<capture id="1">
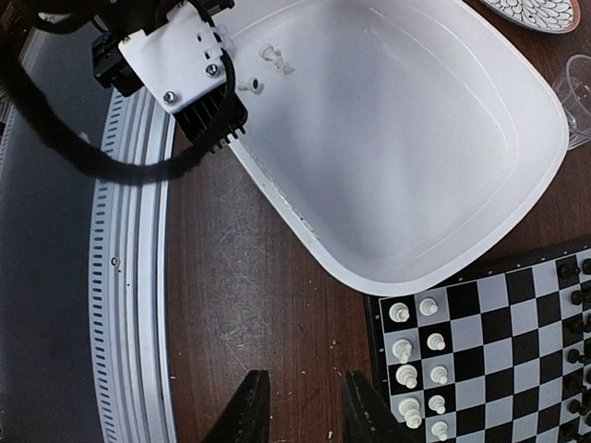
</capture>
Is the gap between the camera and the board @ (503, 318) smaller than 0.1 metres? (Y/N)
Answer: N
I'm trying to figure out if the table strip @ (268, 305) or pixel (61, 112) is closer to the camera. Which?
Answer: the table strip @ (268, 305)
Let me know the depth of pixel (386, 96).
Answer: 0.312 metres
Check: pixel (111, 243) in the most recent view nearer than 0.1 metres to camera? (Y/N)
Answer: N
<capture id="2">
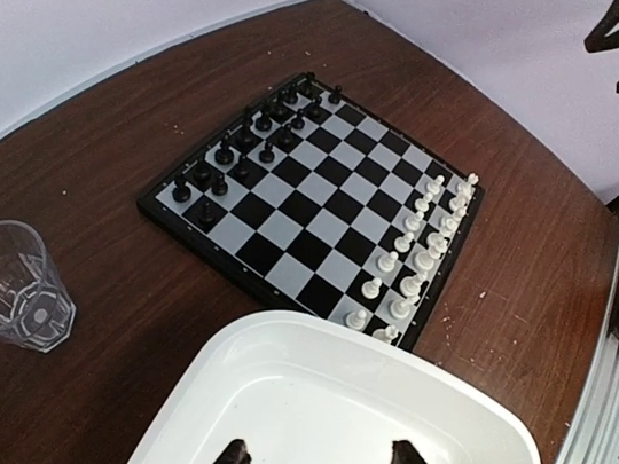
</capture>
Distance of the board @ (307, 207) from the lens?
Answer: 0.368 metres
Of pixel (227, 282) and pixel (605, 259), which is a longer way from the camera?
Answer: pixel (605, 259)
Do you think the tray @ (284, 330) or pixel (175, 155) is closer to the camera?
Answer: the tray @ (284, 330)
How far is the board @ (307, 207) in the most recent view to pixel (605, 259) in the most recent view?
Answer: 0.471 metres
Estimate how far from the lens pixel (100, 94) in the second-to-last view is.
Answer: 0.397 metres
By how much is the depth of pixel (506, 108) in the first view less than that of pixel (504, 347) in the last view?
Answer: 0.097 metres
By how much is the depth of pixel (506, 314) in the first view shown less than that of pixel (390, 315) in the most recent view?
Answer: 0.083 metres
